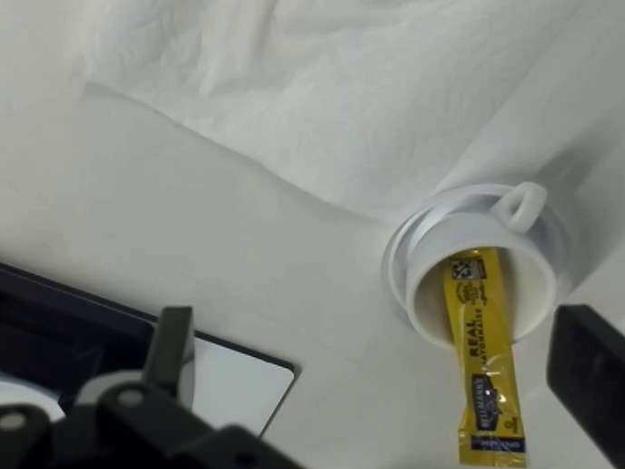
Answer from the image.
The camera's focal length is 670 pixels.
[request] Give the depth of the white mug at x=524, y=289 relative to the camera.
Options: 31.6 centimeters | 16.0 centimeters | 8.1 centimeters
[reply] 31.6 centimeters
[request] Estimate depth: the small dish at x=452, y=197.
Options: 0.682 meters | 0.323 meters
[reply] 0.323 meters
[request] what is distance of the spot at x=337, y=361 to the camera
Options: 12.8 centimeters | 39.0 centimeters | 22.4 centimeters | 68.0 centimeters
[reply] 39.0 centimeters
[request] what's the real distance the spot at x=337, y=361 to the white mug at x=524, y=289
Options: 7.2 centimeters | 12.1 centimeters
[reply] 12.1 centimeters
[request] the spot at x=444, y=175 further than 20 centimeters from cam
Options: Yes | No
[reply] Yes
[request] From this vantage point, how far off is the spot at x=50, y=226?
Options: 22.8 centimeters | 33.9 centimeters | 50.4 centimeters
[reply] 33.9 centimeters
